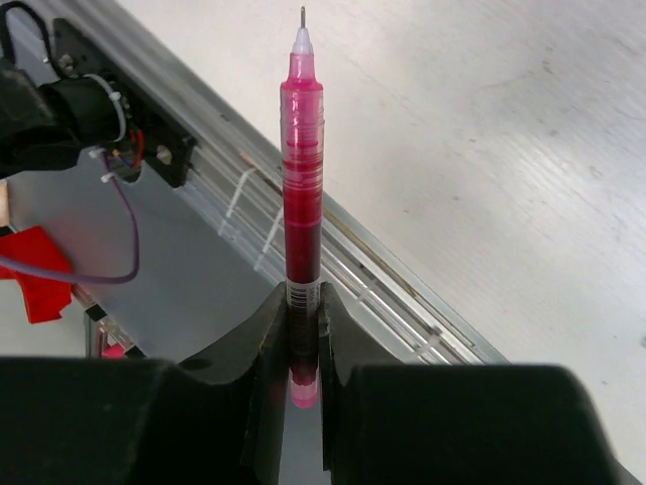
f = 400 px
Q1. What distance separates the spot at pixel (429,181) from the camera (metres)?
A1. Roughly 0.260 metres

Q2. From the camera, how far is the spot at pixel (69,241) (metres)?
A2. Roughly 0.671 metres

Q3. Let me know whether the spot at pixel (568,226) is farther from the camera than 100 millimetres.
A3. Yes

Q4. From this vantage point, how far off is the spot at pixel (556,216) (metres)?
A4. Roughly 0.226 metres

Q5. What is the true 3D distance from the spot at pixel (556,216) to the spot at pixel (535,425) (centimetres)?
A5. Roughly 23.0 centimetres

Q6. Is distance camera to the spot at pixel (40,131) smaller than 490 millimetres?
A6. Yes

